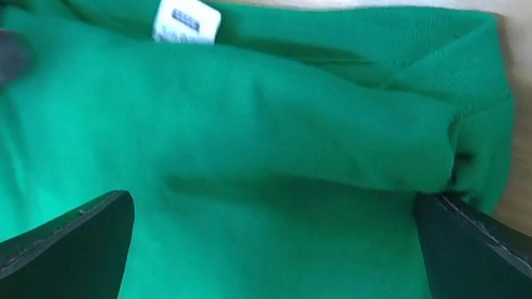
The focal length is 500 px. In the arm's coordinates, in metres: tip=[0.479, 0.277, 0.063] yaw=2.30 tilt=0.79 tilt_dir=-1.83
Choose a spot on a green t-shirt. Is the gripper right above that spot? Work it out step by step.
Green t-shirt: at (272, 150)
Spot straight below the gripper: (281, 193)
Gap right in the image ≈ 0.000 m
Gap up in the image ≈ 0.015 m
Image right, in the arm's axes = (cos(yaw), sin(yaw)) = (cos(2.30), sin(2.30)) = (-0.666, 0.746)
Image up, in the arm's axes = (-sin(yaw), cos(yaw)) = (-0.746, -0.666)
Move = gap right × image right + gap up × image up = 0.000 × (-0.666, 0.746) + 0.015 × (-0.746, -0.666) = (-0.011, -0.010) m
Target = tip + move = (0.479, 0.277) + (-0.011, -0.010) = (0.468, 0.267) m
Distance to move = √((-0.011)² + (-0.010)²) = 0.015 m
Lined up (within 0.02 m)? 0.015 < 0.02, so yes
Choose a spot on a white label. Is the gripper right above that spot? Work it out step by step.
White label: at (185, 20)
Spot straight below the gripper: (281, 193)
Gap right in the image ≈ -0.045 m
Gap up in the image ≈ 0.052 m
Image right, in the arm's axes = (cos(yaw), sin(yaw)) = (cos(2.30), sin(2.30)) = (-0.666, 0.746)
Image up, in the arm's axes = (-sin(yaw), cos(yaw)) = (-0.746, -0.666)
Move = gap right × image right + gap up × image up = -0.045 × (-0.666, 0.746) + 0.052 × (-0.746, -0.666) = (-0.009, -0.068) m
Target = tip + move = (0.479, 0.277) + (-0.009, -0.068) = (0.470, 0.209) m
Distance to move = √((-0.009)² + (-0.068)²) = 0.069 m
Lined up (within 0.02 m)? 0.069 ≥ 0.02, so no
